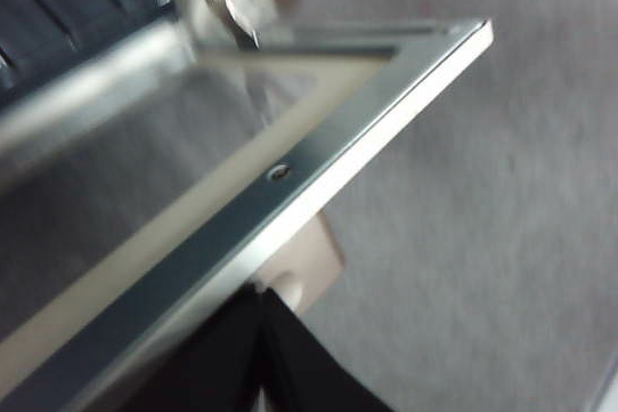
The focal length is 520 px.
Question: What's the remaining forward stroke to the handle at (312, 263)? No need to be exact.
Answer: 2 centimetres

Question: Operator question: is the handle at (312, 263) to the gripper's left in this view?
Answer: no

